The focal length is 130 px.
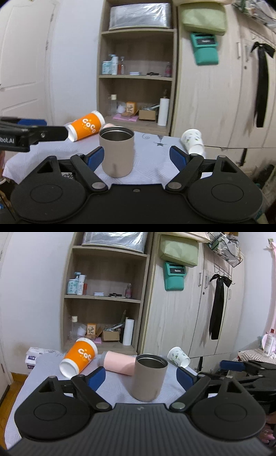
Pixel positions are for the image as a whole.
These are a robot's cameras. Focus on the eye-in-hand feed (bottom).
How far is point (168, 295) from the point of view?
738mm

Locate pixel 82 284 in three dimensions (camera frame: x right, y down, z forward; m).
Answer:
(-0.341, -0.322, 0.673)

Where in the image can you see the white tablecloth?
[51, 372]

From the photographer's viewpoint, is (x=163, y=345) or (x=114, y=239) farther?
(x=163, y=345)

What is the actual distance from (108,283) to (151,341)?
0.563 meters

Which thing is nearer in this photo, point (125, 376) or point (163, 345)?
point (125, 376)

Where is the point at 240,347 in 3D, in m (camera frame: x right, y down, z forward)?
(1.133, 0.097, 1.103)

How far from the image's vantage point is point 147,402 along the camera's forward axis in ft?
0.947

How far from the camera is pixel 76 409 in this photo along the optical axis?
0.171ft

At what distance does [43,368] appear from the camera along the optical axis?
0.322m

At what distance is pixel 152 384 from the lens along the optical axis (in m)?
0.270

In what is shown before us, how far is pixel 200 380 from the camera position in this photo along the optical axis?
0.085 metres

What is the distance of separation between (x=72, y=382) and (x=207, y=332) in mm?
1059

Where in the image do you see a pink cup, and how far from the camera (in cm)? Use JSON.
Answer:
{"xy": [119, 363], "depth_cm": 38.2}

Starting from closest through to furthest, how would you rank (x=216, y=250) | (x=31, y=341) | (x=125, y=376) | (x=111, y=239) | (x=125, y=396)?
1. (x=125, y=396)
2. (x=125, y=376)
3. (x=111, y=239)
4. (x=216, y=250)
5. (x=31, y=341)

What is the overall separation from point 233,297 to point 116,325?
115.1 cm

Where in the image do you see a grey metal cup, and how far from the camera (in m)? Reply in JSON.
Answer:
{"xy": [150, 377], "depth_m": 0.265}

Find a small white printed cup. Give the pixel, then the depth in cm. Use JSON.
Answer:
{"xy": [178, 356], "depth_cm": 49.4}

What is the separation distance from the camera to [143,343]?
79.0 cm

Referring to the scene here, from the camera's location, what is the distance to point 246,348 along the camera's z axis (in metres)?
1.029

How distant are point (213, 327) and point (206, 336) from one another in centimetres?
16.3

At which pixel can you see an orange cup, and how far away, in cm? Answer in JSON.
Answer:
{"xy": [79, 356], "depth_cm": 33.7}
